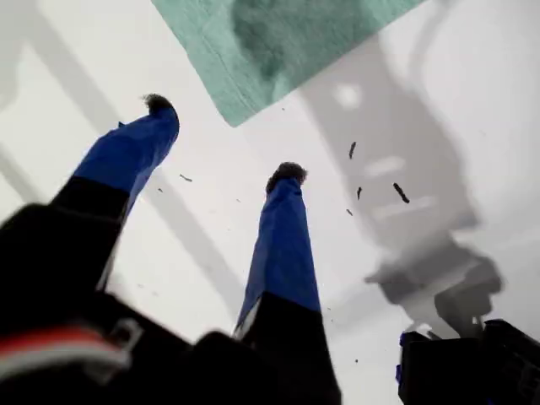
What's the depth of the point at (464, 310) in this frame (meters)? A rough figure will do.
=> 0.26 m
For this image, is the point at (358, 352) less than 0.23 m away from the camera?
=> No
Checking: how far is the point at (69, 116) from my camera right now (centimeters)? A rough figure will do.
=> 30 cm
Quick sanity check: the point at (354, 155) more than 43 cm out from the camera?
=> No
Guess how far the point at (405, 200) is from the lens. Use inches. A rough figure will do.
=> 9 in
